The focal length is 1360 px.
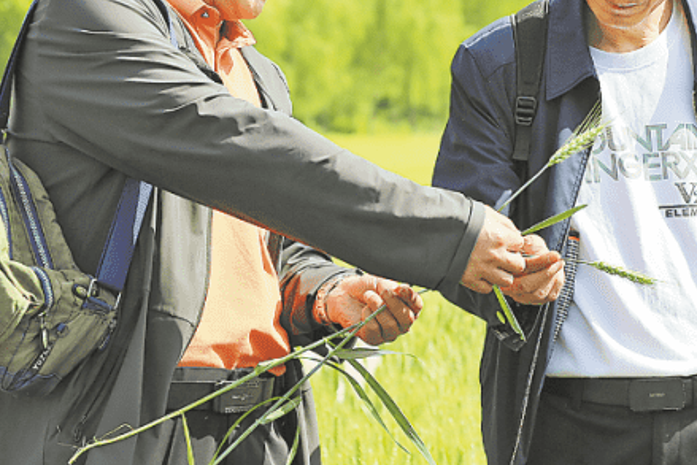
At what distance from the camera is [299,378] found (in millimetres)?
2687

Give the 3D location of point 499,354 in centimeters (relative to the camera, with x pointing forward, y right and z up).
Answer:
(290, 32, -26)

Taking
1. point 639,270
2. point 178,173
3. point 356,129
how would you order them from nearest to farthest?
point 178,173 < point 639,270 < point 356,129

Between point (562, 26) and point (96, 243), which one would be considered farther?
point (562, 26)

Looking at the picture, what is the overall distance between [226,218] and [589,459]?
94cm

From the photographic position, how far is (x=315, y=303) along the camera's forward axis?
2748 millimetres

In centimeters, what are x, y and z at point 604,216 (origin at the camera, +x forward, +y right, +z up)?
(276, 52, 3)

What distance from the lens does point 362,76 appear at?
59763 millimetres

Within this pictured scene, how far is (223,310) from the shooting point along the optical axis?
2.52 m

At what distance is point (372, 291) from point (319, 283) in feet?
0.37

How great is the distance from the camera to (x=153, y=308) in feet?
7.76

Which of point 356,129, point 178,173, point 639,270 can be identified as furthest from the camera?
point 356,129

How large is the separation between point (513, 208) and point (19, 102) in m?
1.06

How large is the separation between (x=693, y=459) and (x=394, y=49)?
190ft

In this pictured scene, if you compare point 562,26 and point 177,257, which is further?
point 562,26

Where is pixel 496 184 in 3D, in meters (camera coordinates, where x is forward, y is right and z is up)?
(2.81, 0.31, 0.10)

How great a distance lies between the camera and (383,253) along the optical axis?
7.36 feet

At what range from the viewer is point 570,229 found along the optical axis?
2.76 meters

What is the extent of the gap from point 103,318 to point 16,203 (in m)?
0.25

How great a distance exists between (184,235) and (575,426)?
97cm

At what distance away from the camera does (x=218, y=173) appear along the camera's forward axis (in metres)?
2.22

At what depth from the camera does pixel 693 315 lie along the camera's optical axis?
2720mm

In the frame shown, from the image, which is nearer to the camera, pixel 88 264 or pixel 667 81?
pixel 88 264
